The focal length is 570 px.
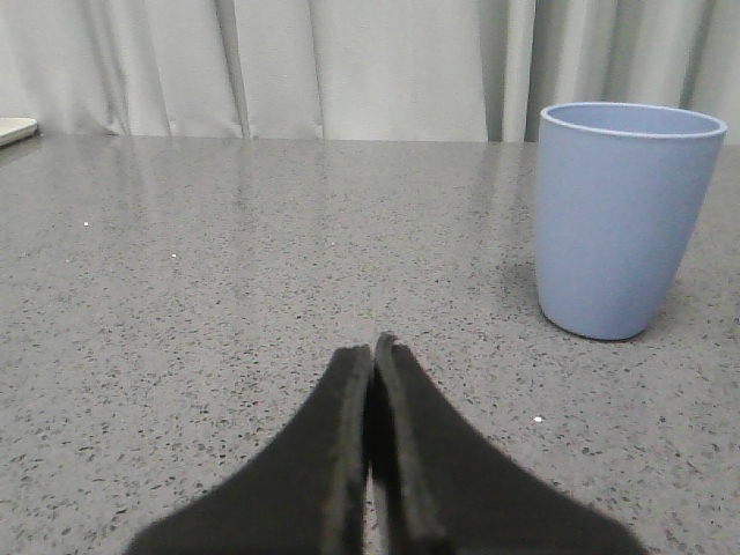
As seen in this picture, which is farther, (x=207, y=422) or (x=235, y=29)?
(x=235, y=29)

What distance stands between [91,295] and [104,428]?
0.121 meters

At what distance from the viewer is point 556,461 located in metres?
0.209

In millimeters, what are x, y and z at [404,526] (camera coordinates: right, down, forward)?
(4, 33, 68)

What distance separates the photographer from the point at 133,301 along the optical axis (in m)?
0.315

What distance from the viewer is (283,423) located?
8.86 inches

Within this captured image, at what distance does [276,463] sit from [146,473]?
154 mm

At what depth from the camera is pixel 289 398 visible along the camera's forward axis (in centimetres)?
23.9

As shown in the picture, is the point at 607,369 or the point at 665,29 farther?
the point at 665,29

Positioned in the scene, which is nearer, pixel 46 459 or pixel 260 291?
pixel 46 459

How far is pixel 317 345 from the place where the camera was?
10.87 inches

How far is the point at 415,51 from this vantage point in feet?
2.075

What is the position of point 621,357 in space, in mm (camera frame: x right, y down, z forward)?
(118, 50, 270)

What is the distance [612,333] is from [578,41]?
46.8cm

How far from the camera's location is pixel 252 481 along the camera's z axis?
6.9cm

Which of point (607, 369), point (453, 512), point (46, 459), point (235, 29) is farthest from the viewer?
point (235, 29)

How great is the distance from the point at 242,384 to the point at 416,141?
480mm

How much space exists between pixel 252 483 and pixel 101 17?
701 mm

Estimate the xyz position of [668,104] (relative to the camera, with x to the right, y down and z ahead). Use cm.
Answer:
(34.5, -17.1, 66.2)

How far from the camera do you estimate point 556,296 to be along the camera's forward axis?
284mm

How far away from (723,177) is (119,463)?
0.560 meters

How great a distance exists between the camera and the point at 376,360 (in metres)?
0.112

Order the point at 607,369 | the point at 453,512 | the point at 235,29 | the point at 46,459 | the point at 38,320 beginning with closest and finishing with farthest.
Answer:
the point at 453,512 → the point at 46,459 → the point at 607,369 → the point at 38,320 → the point at 235,29
